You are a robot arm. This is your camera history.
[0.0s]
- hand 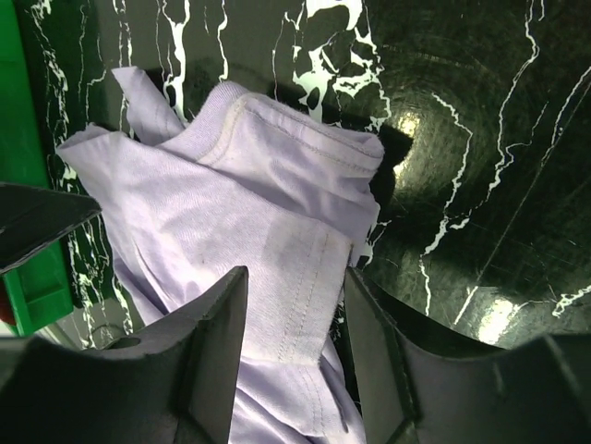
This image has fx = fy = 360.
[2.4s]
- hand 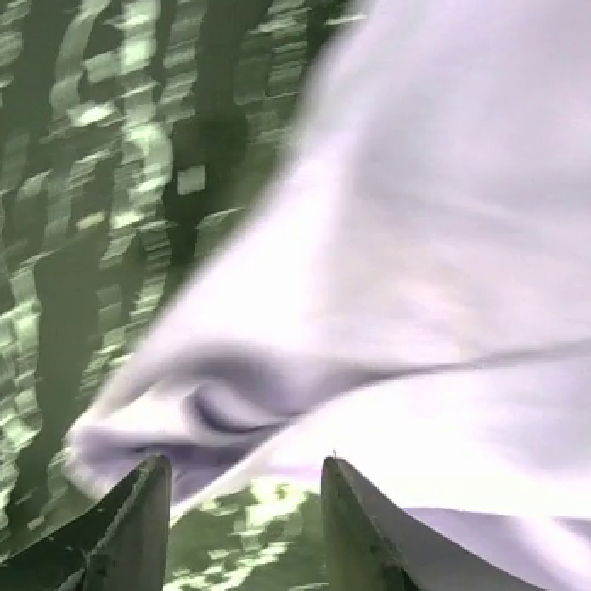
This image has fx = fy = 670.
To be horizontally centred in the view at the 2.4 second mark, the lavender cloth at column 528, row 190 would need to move left.
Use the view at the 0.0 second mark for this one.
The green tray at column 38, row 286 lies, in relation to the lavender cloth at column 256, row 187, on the left side of it in the image.
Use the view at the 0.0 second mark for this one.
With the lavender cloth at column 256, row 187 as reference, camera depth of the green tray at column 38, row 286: farther.
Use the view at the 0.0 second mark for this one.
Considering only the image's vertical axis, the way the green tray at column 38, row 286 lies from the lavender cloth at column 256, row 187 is down.
